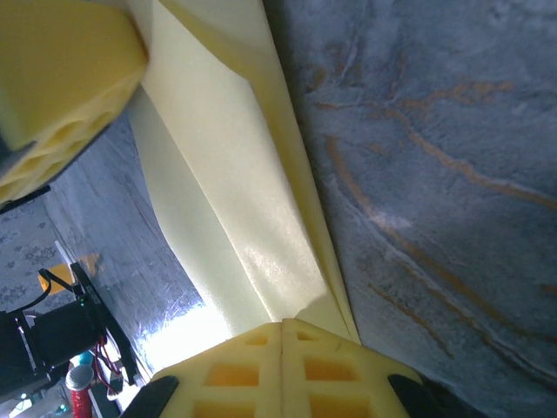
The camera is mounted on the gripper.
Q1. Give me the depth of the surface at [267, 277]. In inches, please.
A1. 3.6

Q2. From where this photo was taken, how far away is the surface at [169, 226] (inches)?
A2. 5.5

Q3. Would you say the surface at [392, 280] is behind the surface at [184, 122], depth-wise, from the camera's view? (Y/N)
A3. N

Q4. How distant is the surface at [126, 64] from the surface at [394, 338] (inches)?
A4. 3.5

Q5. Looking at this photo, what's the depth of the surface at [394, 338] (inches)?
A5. 2.6

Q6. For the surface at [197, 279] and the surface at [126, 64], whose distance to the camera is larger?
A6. surface at [197, 279]

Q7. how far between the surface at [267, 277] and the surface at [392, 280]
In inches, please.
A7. 1.5

